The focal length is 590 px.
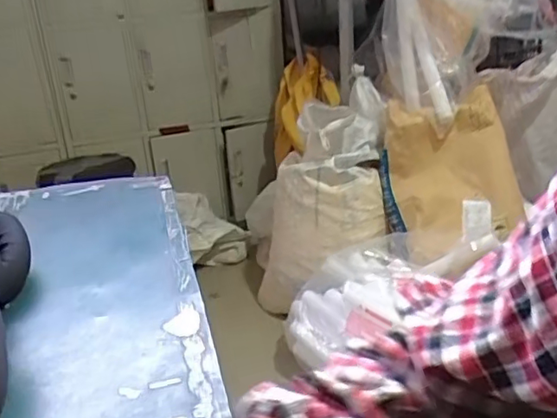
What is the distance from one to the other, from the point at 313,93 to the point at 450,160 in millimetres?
756

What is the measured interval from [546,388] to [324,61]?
227.0 cm

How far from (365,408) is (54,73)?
85.26 inches

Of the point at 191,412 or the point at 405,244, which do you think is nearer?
the point at 191,412

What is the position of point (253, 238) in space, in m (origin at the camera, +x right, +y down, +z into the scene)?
(-0.097, 0.115, 2.306)

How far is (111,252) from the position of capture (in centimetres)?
77.4

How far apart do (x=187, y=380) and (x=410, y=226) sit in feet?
4.40

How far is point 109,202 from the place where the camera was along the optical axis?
3.106ft

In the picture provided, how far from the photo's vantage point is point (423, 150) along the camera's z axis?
1.77 meters

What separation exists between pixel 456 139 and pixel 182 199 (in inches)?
40.63

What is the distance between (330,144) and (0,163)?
1222mm

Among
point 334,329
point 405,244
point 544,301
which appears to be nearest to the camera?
point 544,301

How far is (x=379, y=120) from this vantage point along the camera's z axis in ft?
6.19

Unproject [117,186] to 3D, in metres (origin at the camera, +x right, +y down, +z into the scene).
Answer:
(-0.278, -0.039, 1.013)

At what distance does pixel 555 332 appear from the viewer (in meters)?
0.27

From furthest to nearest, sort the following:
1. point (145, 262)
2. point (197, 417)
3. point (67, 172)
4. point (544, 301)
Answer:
point (67, 172) > point (145, 262) > point (197, 417) > point (544, 301)

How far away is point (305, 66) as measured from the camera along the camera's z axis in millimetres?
2519

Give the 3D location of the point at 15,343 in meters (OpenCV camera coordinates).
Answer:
(-0.267, 0.136, 0.598)

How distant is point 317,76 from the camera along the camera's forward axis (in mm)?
2388

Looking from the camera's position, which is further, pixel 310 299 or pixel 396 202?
pixel 396 202

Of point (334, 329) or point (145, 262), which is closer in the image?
point (145, 262)

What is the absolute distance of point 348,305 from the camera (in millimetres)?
1478

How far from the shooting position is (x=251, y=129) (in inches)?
98.69
